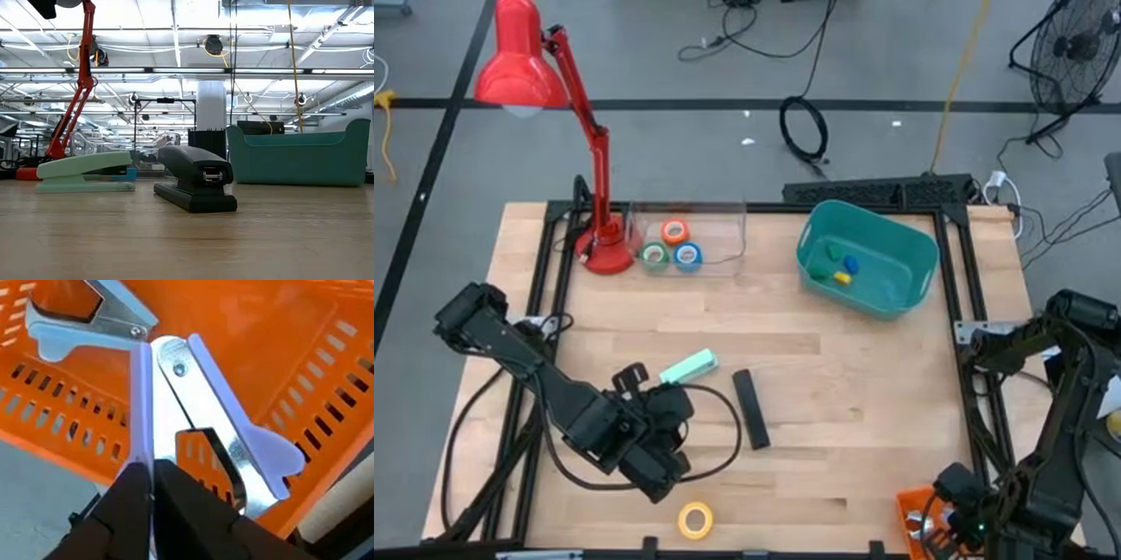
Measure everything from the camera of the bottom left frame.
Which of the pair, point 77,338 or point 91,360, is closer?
point 77,338

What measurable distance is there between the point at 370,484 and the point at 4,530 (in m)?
1.172

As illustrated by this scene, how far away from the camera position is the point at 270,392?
0.219 meters

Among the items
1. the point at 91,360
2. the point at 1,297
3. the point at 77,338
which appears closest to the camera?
the point at 1,297

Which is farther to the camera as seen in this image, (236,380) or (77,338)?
(236,380)

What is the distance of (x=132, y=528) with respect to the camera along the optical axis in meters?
0.068

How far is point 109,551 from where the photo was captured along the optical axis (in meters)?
0.061

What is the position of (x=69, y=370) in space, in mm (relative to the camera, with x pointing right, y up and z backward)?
(-60, 25, -207)

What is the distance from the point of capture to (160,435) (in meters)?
0.117

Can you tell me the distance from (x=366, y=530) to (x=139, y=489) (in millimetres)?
203

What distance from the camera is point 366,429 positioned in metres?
0.165

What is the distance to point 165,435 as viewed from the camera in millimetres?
117

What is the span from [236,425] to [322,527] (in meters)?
0.163

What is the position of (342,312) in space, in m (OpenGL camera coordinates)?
(0.066, 0.047, -0.197)

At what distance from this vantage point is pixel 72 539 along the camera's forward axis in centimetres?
6.4

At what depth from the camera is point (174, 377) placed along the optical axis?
0.120 m

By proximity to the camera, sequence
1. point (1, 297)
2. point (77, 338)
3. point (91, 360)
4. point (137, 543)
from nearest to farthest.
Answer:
1. point (137, 543)
2. point (1, 297)
3. point (77, 338)
4. point (91, 360)

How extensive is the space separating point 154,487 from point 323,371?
130 millimetres

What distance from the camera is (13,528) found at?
3.897 ft

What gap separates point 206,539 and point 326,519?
0.207 m

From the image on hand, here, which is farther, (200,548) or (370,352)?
(370,352)

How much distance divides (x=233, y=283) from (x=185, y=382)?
9.1 cm

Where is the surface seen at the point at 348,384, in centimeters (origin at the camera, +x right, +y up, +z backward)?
(6.2, 1.4, -18.1)
